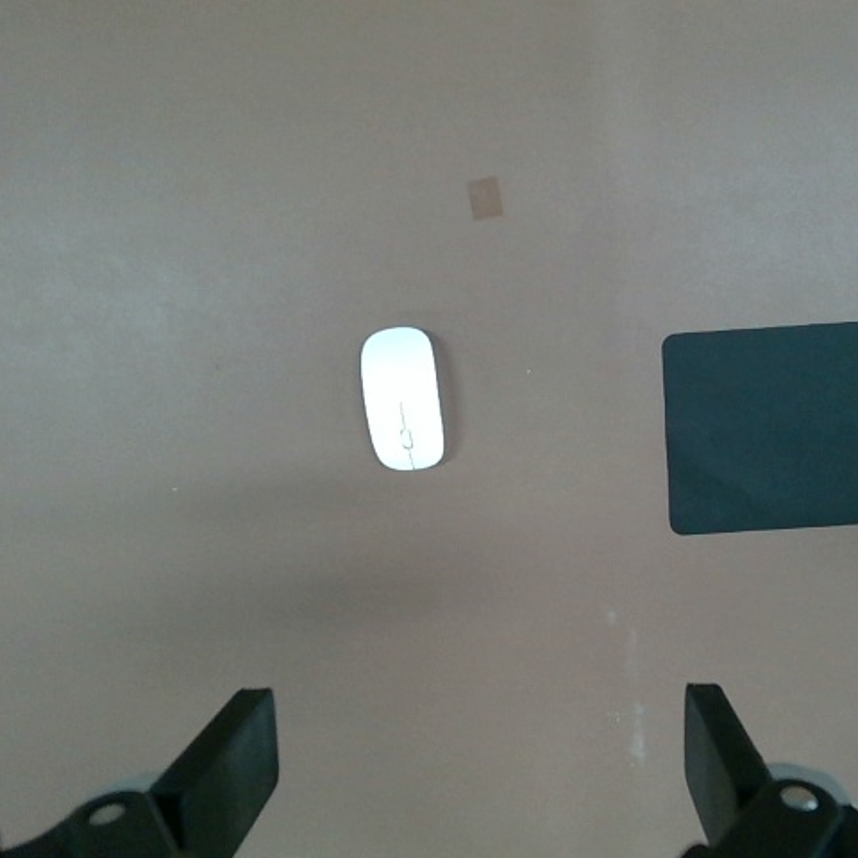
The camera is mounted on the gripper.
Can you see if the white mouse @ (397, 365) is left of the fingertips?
yes
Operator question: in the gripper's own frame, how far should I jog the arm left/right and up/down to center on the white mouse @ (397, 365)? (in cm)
left 9.2; up 8.4
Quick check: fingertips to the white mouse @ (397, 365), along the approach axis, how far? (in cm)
39.0
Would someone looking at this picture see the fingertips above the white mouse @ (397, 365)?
no
